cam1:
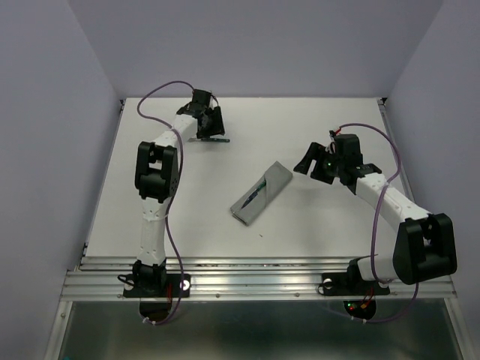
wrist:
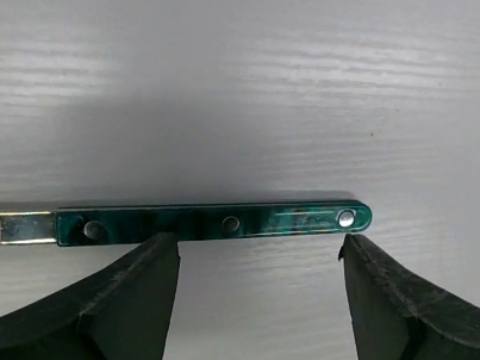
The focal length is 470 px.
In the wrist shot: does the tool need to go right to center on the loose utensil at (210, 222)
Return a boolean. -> false
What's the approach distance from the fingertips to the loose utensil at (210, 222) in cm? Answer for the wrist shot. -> 1.5 cm more.
